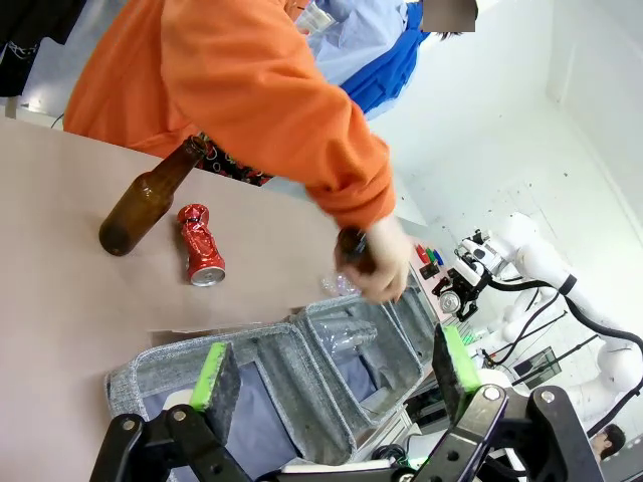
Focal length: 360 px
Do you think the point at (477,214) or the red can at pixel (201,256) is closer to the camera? red can at pixel (201,256)
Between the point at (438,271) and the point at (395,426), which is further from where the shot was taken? point at (438,271)
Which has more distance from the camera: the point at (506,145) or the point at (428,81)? point at (506,145)
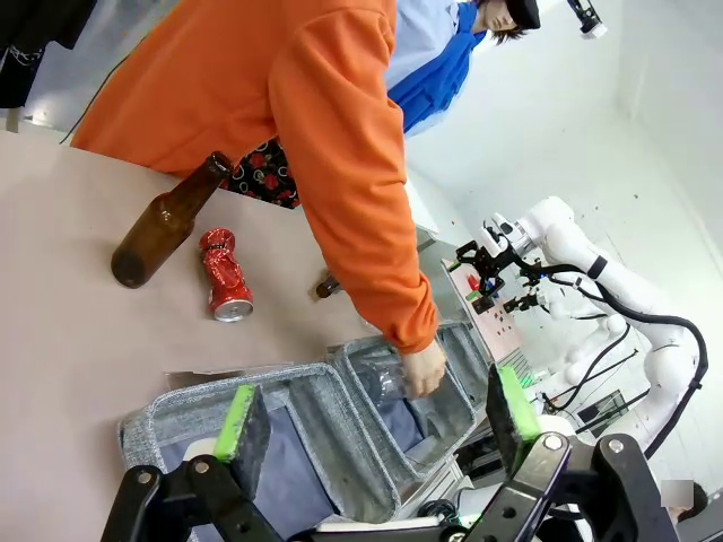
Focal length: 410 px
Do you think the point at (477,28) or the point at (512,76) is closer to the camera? point at (477,28)
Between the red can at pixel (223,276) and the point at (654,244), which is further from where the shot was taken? point at (654,244)
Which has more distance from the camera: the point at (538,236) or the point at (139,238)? point at (538,236)
